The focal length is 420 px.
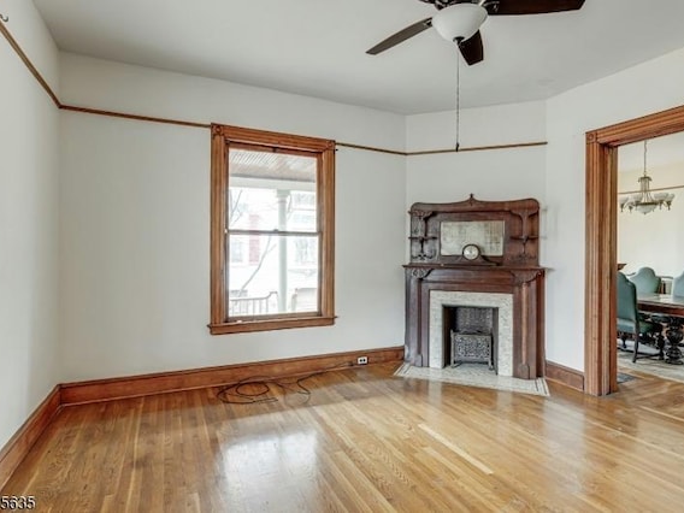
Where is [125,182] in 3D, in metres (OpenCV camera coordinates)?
(-1.88, -0.64, 3.67)

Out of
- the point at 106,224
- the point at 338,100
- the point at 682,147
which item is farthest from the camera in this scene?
the point at 682,147

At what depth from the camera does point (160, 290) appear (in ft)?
12.5

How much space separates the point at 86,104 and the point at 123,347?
2.09 meters

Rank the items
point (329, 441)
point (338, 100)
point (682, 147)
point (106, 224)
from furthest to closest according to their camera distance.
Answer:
point (682, 147), point (338, 100), point (106, 224), point (329, 441)

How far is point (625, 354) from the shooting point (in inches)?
208

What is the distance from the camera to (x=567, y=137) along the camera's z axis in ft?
13.3

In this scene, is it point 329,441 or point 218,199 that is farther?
point 218,199

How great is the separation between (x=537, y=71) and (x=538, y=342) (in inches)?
103

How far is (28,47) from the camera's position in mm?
2700

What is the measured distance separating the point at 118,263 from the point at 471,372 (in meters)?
3.58

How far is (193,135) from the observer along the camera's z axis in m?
3.92

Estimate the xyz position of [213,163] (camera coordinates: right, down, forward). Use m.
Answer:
(-1.21, -0.89, 3.99)

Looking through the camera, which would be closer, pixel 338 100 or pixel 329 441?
pixel 329 441

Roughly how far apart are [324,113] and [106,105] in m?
2.04

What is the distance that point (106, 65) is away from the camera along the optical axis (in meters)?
3.63

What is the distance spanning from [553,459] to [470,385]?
1.42 metres

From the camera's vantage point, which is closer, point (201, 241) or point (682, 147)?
point (201, 241)

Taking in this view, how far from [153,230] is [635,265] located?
774 cm

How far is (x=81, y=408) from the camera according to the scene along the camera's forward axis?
3.41 m

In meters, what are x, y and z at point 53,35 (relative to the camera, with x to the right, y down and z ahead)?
(-2.18, -1.67, 3.22)

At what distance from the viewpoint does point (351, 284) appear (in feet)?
15.3

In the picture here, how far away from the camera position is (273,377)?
13.9 ft
